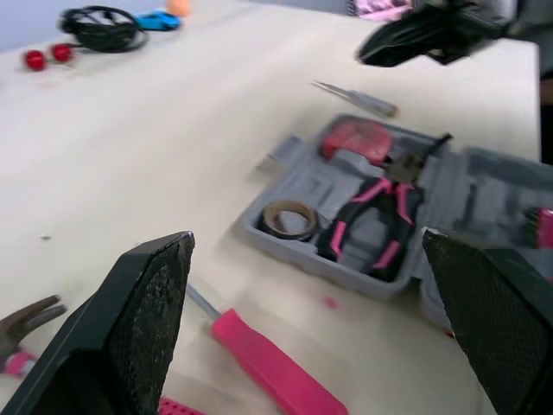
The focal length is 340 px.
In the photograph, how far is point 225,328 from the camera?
0.622 ft

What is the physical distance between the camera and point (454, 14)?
24.7 cm

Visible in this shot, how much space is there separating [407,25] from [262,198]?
0.573 ft

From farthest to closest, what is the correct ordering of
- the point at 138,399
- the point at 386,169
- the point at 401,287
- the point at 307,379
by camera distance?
the point at 386,169
the point at 401,287
the point at 307,379
the point at 138,399

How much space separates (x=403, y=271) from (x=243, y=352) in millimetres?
111

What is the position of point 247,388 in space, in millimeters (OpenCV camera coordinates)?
(-16, 92, 173)

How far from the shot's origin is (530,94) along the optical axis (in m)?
0.452

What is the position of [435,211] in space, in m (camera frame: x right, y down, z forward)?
(0.118, 0.001, 0.252)

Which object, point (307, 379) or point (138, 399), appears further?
point (307, 379)

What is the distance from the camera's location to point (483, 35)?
241mm

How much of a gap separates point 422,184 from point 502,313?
0.755 feet

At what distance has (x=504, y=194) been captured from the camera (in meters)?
0.277

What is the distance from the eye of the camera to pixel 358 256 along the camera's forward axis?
0.750 feet

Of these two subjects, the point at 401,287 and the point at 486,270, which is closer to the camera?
the point at 486,270

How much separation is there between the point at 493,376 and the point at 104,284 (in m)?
0.082

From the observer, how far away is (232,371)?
0.179 meters

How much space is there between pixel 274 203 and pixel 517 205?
0.194 metres

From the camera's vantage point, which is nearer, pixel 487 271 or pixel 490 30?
pixel 487 271

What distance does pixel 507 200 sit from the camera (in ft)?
0.898

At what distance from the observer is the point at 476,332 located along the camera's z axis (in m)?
0.076

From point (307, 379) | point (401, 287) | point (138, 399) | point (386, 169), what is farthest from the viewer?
point (386, 169)

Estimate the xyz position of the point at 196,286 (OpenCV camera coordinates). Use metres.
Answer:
(-0.053, 0.050, 0.219)
